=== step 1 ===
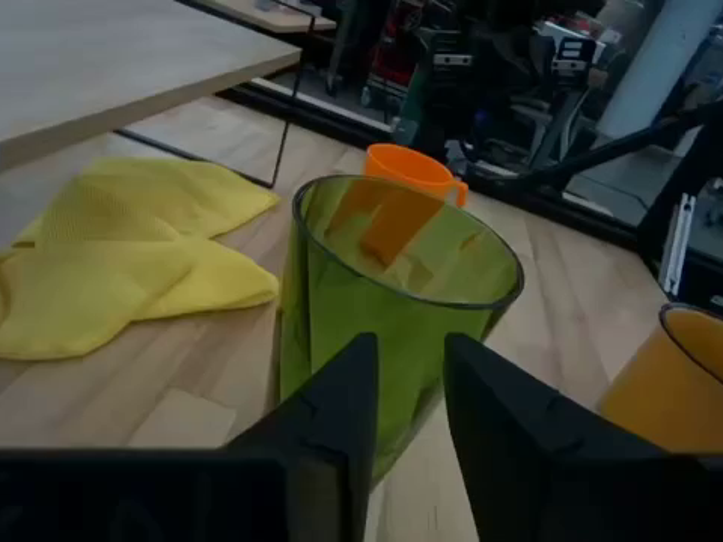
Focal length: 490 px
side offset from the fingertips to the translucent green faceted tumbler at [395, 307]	4 millimeters to the left.
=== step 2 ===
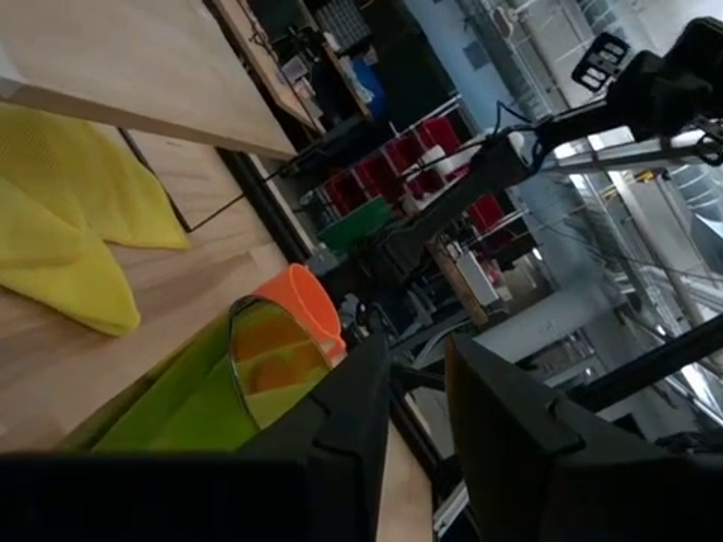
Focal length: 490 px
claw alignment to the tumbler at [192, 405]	75 millimeters to the left; 46 millimeters down.
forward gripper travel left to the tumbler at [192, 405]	48 millimeters.
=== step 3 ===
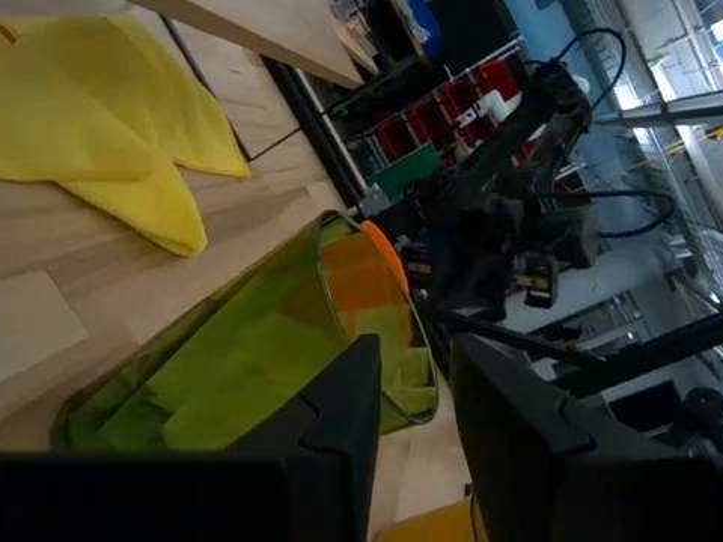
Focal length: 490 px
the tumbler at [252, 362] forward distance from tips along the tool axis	56 millimeters.
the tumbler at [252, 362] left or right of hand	Left.
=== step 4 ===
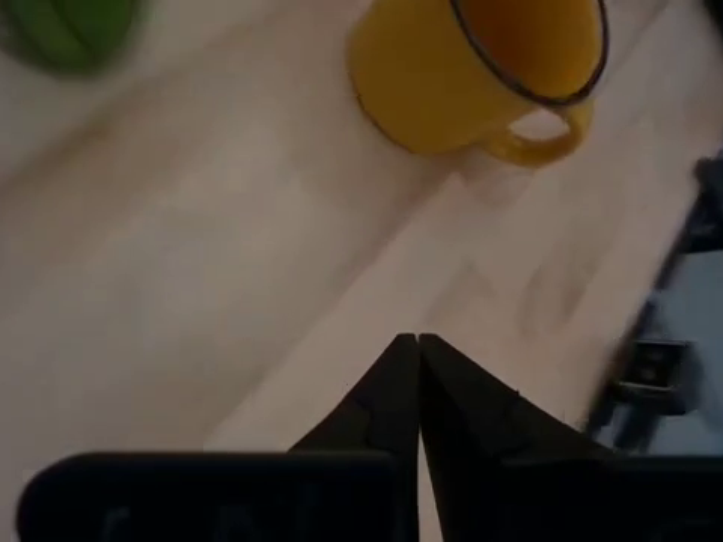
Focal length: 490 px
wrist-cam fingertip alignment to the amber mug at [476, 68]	37 millimeters to the right; 69 millimeters up.
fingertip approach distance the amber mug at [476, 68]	151 millimeters.
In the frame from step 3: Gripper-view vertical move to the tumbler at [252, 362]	Down.
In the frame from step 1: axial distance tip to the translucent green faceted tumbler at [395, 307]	44 millimeters.
